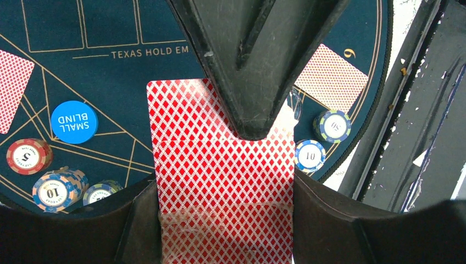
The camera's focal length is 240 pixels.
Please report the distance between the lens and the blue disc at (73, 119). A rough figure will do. about 27 centimetres
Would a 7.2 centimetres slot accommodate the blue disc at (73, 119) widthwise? yes
